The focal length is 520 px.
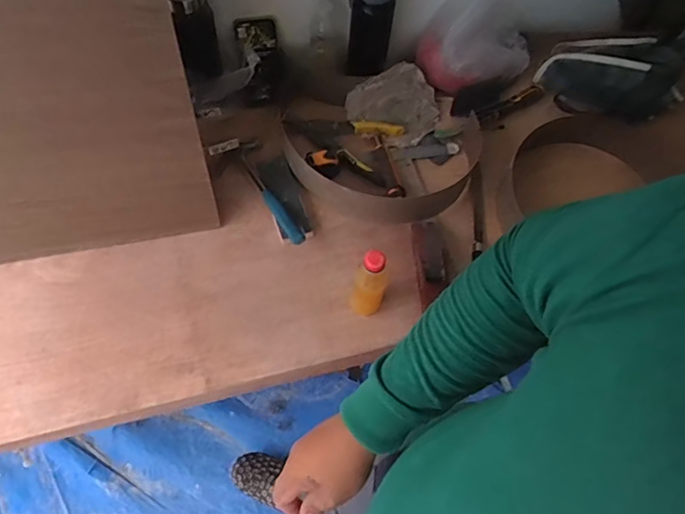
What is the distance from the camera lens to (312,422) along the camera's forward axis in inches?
54.09

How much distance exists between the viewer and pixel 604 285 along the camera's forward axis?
24.1 cm

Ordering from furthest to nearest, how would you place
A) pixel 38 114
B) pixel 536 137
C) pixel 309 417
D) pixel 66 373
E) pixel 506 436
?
pixel 309 417 → pixel 536 137 → pixel 66 373 → pixel 38 114 → pixel 506 436

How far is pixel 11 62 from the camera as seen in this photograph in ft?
2.16

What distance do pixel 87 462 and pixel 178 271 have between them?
0.73 m

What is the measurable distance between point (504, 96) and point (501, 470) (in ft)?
3.03

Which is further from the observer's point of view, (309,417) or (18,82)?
(309,417)

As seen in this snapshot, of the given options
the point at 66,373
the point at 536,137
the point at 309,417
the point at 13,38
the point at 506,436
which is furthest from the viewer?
the point at 309,417

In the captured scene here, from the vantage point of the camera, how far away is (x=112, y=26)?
64.2cm

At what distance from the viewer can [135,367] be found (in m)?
0.80

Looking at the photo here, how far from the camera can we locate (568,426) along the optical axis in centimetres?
22.1

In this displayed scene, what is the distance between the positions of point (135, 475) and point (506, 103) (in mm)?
1227

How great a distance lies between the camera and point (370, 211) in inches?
35.38

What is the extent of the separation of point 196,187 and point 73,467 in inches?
34.62

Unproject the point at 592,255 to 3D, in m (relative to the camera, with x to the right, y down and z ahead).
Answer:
(0.129, -0.001, 0.267)

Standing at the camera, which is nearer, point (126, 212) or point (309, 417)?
point (126, 212)

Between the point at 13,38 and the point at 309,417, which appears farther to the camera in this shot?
the point at 309,417

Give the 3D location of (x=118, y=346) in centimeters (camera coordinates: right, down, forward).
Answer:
(-35.2, 14.0, 80.9)

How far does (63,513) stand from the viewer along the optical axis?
4.080 feet

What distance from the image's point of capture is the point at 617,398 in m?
0.20

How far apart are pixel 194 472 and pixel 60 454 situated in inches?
13.08

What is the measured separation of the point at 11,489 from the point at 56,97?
1.03 metres

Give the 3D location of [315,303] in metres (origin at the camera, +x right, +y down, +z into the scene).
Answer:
(-0.045, 0.078, 0.859)
